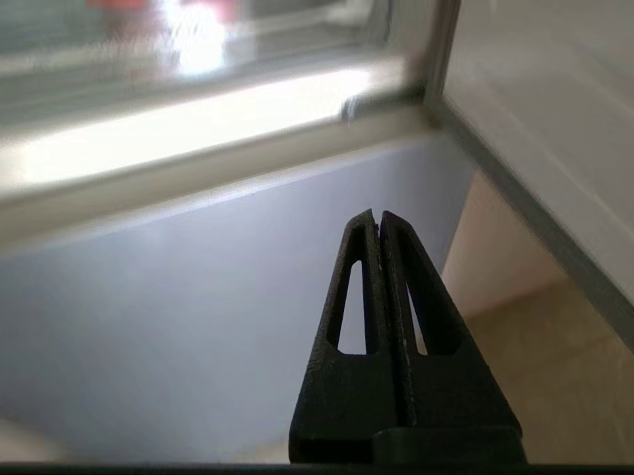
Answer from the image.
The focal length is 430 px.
> Need depth of the spot at pixel (6, 451) from the camera. Use inches. Leave out the unit.
28.3
> How far is the spot at pixel (630, 431) to the spot at pixel (84, 251) (inches)? Leave out the unit.
48.1
> I want to know how far the spot at pixel (556, 337) is from the camera. Use inches. Leave out the unit.
45.1
